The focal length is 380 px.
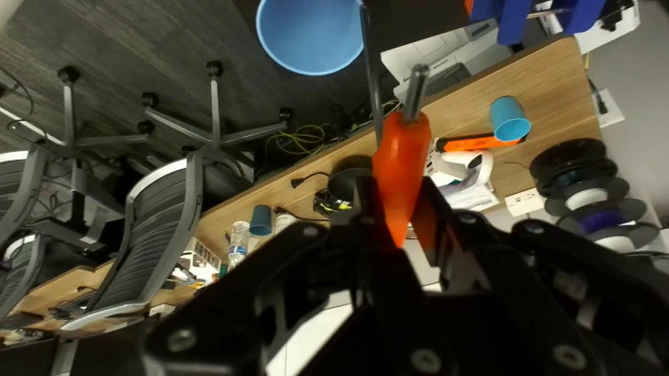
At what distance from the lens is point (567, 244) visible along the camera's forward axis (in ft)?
0.370

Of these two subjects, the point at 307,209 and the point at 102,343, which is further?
the point at 102,343

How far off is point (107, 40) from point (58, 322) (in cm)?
180.1

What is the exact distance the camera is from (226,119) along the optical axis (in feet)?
6.274

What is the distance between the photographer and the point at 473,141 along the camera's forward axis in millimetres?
968

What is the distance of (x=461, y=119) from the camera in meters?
0.935

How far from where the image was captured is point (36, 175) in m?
1.448

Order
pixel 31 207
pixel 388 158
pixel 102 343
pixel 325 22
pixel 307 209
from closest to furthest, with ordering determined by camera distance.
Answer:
pixel 388 158
pixel 325 22
pixel 307 209
pixel 31 207
pixel 102 343

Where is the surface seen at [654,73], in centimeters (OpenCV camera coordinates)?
(100.4, -36.8, 121.3)

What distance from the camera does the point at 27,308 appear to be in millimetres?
2162

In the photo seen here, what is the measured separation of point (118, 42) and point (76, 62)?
24.5 cm

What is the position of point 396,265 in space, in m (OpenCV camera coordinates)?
(0.015, 0.019, 0.096)

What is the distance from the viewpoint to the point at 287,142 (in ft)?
6.553

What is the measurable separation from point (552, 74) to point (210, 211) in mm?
1073

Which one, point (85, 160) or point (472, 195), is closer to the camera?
point (472, 195)

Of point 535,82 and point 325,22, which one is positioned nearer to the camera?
point 325,22

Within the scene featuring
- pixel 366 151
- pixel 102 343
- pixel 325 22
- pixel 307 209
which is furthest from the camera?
pixel 102 343

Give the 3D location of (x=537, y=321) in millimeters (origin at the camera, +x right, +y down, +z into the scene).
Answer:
(39, 26, 75)

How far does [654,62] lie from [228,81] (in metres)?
1.579

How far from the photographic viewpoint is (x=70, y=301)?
2049mm

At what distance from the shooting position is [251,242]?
4.397ft

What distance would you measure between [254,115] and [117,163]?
861 millimetres

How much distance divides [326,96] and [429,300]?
1772 millimetres
